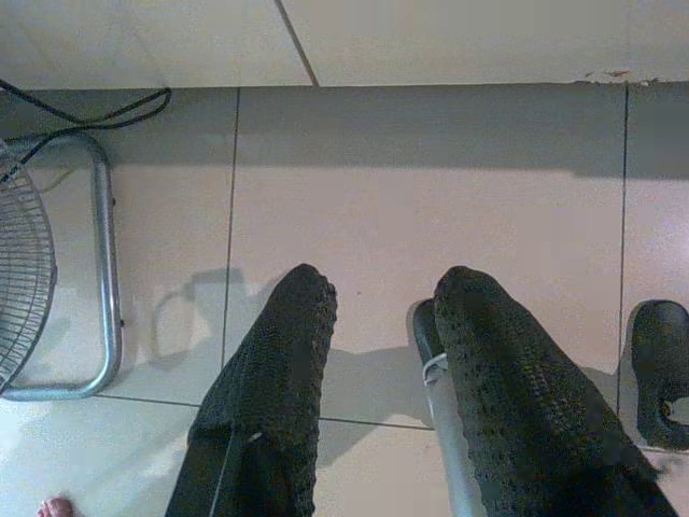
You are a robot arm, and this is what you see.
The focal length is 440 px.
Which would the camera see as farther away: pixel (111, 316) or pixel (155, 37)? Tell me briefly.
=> Out of pixel (111, 316) and pixel (155, 37), the one further from the camera is pixel (111, 316).
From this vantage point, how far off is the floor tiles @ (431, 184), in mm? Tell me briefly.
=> The floor tiles @ (431, 184) appears at a camera distance of 662 millimetres.
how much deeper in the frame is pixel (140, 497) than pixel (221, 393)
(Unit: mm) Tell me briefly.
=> Behind pixel (221, 393), at a greater camera distance, sits pixel (140, 497), by 661 millimetres.
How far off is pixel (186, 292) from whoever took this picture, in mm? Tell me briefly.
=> From where the picture was taken, pixel (186, 292) is about 716 millimetres away.
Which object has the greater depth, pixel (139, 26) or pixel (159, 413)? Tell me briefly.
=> Of pixel (139, 26) and pixel (159, 413), the more remote from the camera is pixel (159, 413).
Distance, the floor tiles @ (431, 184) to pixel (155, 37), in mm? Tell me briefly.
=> A string stretched from the floor tiles @ (431, 184) to pixel (155, 37) would measure 413 millimetres.
